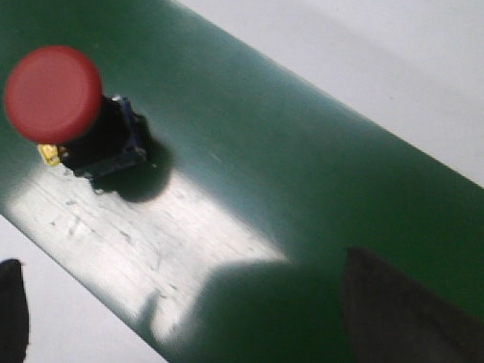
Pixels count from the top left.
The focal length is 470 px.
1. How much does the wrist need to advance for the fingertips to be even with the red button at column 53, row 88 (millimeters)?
about 66 millimeters
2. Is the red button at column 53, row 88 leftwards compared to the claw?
yep
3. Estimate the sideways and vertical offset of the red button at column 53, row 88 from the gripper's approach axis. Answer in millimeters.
left: 47 millimeters, up: 37 millimeters
